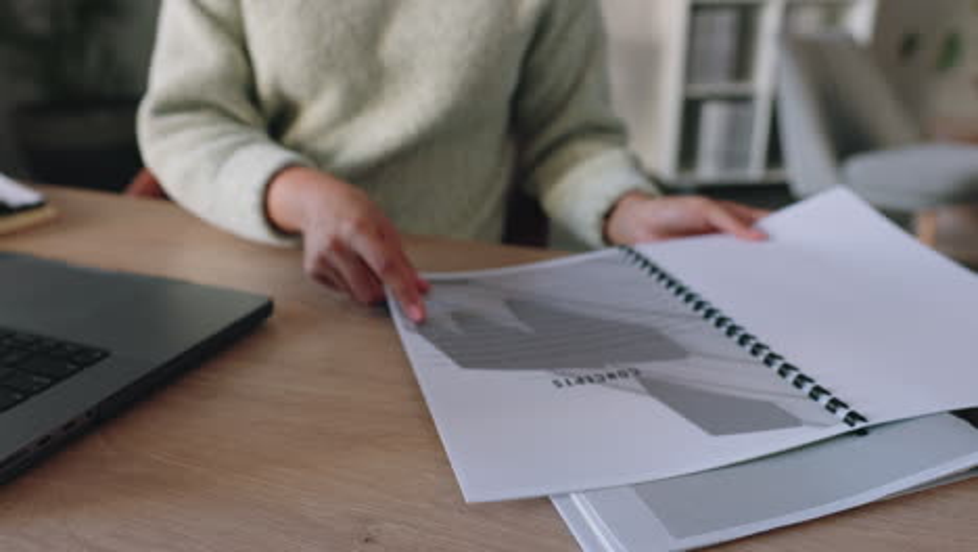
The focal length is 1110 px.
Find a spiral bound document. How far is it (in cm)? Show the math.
Location: (749, 341)
Edges: (623, 247), (864, 423)
Apparent span = √((864 − 623)² + (423 − 247)²) = 298 px
Actual span ≈ 20.0 cm
Distance = focal length × actual span / apparent span = 1110 × 20.0 / 298 = 74.5 cm
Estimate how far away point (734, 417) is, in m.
0.700
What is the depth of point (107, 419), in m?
0.717
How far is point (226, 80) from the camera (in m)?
1.092
